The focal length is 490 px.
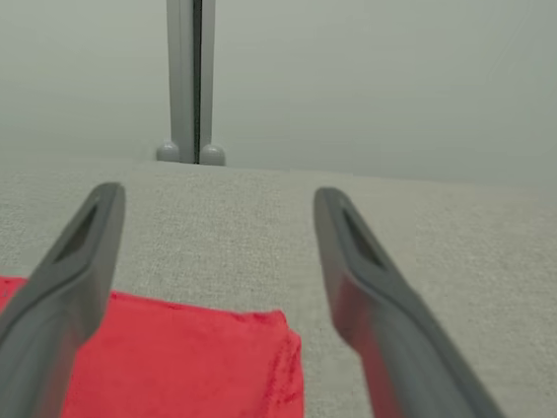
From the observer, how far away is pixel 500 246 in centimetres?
38.8

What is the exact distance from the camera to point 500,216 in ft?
1.414

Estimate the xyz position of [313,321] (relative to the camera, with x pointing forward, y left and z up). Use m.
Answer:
(0.293, -0.019, -0.066)

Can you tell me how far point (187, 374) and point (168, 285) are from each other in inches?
2.89

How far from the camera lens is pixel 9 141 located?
0.749 m

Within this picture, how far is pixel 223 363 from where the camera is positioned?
250mm

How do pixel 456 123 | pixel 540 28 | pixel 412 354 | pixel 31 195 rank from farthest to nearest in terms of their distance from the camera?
1. pixel 456 123
2. pixel 540 28
3. pixel 31 195
4. pixel 412 354

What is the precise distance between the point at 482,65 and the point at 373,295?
2.199ft

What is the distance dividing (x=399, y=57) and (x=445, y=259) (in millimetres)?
388

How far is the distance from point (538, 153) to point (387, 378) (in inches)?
30.03

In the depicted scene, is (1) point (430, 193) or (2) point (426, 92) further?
(2) point (426, 92)

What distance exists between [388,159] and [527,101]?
20.1 cm

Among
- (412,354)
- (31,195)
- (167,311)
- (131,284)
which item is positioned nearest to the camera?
(412,354)

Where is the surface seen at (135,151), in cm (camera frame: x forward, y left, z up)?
(75.3, 23.3, 9.4)

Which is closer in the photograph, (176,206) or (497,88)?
(176,206)

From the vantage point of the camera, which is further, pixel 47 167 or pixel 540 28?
pixel 540 28

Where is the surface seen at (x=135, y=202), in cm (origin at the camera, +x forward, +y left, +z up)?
(38.1, 11.7, 0.5)

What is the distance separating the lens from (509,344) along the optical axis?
0.987 ft

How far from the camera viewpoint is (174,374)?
242 mm

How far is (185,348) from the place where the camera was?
0.831 feet

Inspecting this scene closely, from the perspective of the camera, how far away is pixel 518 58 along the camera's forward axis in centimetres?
66.0

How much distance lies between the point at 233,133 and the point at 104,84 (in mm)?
210

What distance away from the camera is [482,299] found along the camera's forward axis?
0.332m
